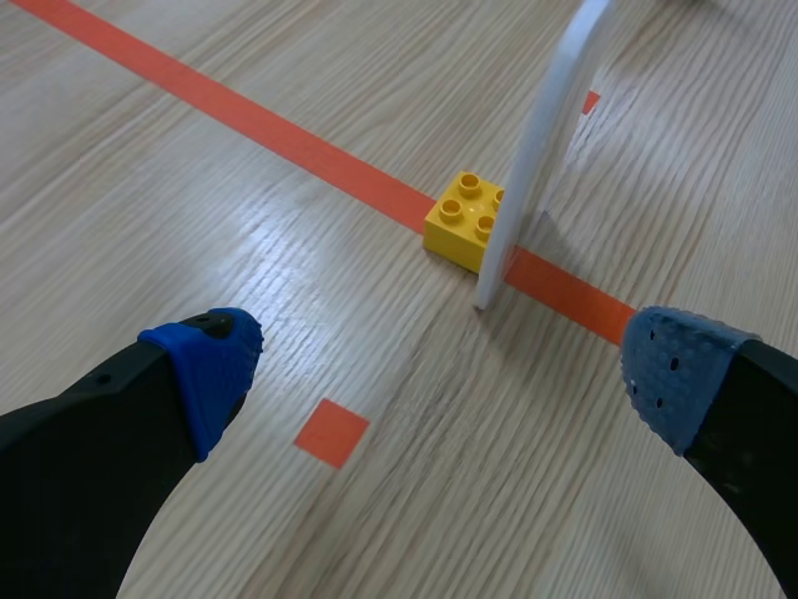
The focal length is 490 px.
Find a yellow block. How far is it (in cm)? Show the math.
Position in the image: (458, 224)
Edge pixels: (447, 258), (474, 175)
Size in pixels = √((474 − 447)² + (258 − 175)²) = 87 px
Physical size ≈ 3.6 cm
Distance = focal length × physical size ÷ size in pixels = 490 × 3.6 ÷ 87 = 20.3 cm
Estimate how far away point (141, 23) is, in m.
0.274
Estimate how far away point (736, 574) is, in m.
0.161
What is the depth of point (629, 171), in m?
0.239
